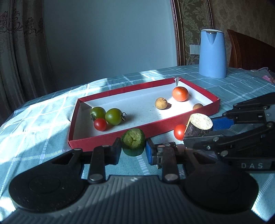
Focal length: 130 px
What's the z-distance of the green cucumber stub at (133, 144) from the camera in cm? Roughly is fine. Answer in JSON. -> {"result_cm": 14}
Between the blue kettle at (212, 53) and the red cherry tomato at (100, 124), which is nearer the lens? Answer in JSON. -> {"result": "red cherry tomato"}
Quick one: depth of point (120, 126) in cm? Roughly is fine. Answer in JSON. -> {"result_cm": 26}
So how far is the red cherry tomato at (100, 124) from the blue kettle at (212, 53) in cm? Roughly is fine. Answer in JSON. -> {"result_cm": 55}
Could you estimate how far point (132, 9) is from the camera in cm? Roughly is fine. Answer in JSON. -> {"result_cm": 88}
